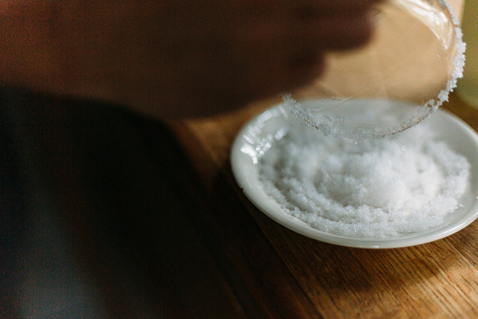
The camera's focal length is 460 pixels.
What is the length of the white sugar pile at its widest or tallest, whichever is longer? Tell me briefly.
It's about 110 mm long.
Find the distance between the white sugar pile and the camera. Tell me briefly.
238 mm, roughly.
